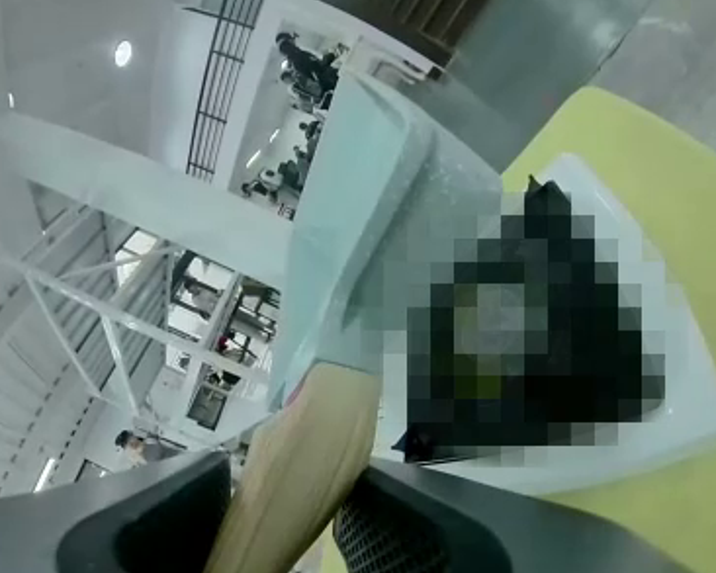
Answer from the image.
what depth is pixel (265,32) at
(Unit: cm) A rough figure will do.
About 444 cm.
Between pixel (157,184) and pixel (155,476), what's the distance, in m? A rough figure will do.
About 1.38 m.
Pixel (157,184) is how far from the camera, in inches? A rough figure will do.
About 42 in.
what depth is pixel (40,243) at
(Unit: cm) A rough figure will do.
About 81 cm.
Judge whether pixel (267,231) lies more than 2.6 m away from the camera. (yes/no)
No.
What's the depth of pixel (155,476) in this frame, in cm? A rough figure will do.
About 6 cm.
